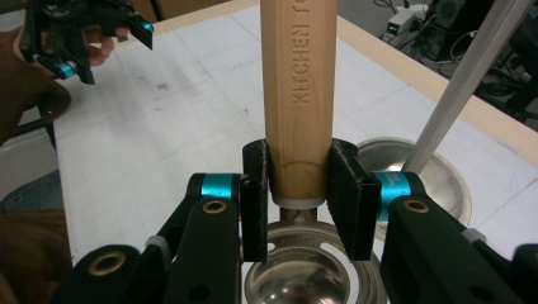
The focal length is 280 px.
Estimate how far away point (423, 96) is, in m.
0.41
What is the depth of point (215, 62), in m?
0.49
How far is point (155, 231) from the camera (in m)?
0.30
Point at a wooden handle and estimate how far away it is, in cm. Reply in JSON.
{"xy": [297, 20], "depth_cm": 8.4}
